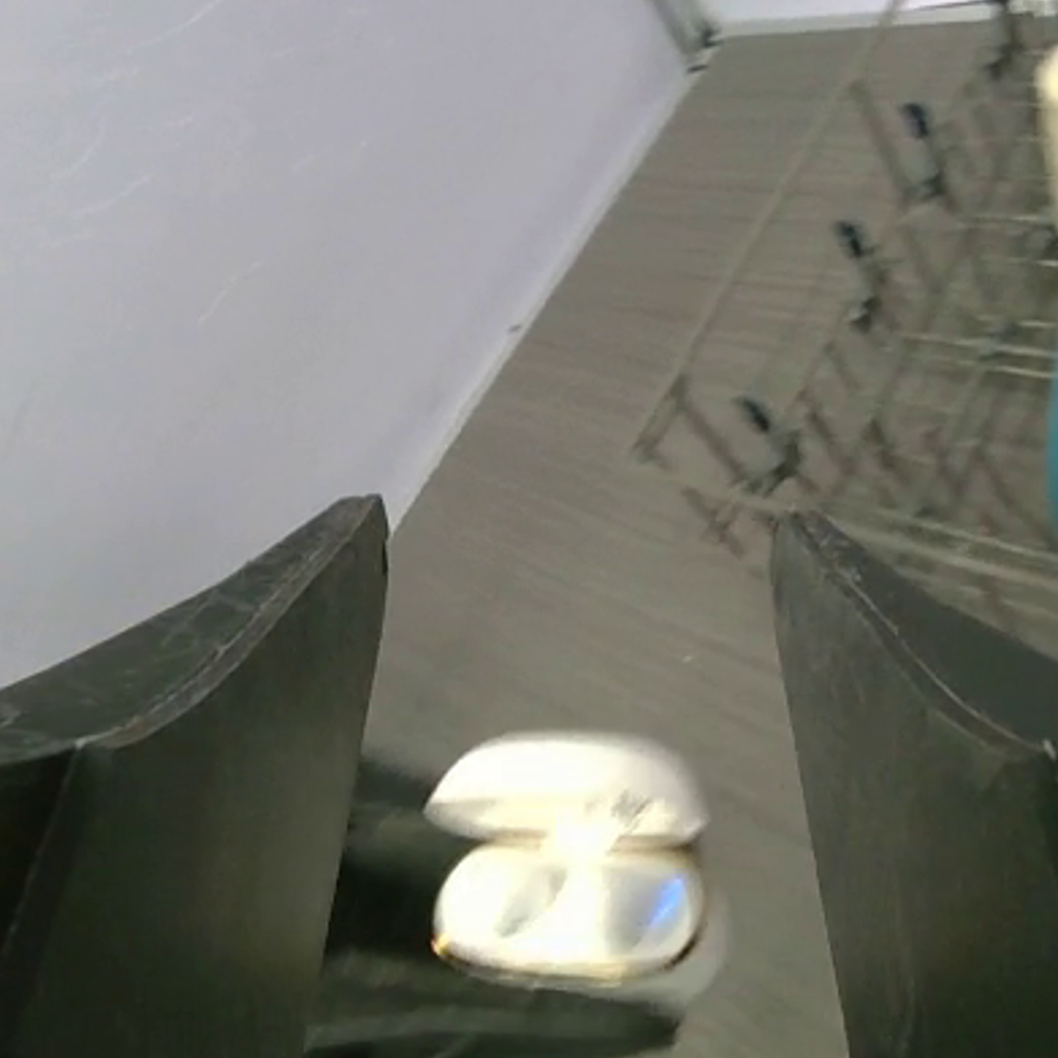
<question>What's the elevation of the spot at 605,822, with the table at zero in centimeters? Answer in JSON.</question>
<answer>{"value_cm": 29.0}</answer>
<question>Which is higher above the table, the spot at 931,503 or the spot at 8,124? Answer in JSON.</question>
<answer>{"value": "spot at 8,124"}</answer>
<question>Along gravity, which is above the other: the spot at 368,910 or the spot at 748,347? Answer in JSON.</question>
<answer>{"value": "spot at 368,910"}</answer>
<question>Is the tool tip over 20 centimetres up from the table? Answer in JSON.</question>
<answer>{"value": true}</answer>
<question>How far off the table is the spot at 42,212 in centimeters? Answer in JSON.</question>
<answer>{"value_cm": 28.4}</answer>
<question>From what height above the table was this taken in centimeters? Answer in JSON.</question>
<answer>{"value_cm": 46.3}</answer>
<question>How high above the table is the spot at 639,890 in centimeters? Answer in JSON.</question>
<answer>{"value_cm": 28.6}</answer>
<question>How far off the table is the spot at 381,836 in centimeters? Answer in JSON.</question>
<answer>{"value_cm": 28.8}</answer>
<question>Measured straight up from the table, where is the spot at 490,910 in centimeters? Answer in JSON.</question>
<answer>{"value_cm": 29.0}</answer>
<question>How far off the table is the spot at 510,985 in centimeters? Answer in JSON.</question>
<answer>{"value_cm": 27.9}</answer>
